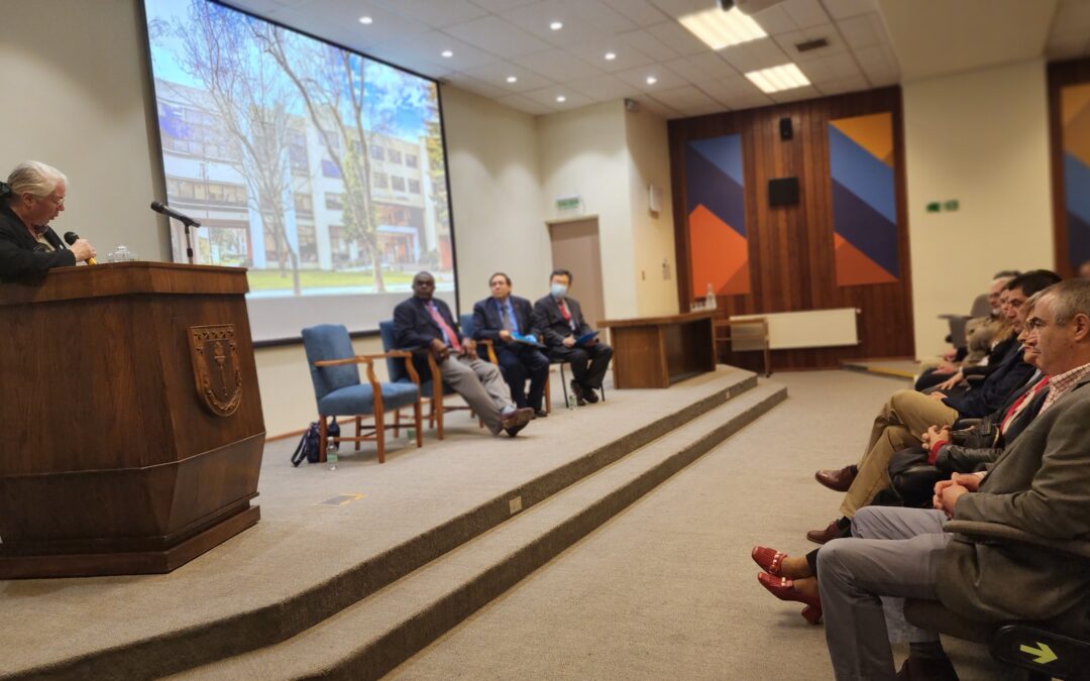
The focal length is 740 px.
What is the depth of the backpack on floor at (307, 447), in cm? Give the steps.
Edges: (312, 422), (311, 464)
Actual span across the line of sight ≈ 25.7 cm
Span in the image = √((312 − 311)² + (464 − 422)²) = 42 px
Depth = focal length × actual span / span in the image = 740 × 25.7 / 42 = 452.8 cm
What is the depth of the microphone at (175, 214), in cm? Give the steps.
Edges: (150, 203), (199, 227)
Actual span across the line of sight ≈ 19.6 cm
Span in the image = √((199 − 150)² + (227 − 203)²) = 55 px
Depth = focal length × actual span / span in the image = 740 × 19.6 / 55 = 263.7 cm
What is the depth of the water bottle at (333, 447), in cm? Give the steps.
Edges: (334, 417), (331, 470)
Actual span across the line of sight ≈ 32.1 cm
Span in the image = √((334 − 331)² + (470 − 417)²) = 53 px
Depth = focal length × actual span / span in the image = 740 × 32.1 / 53 = 448.2 cm
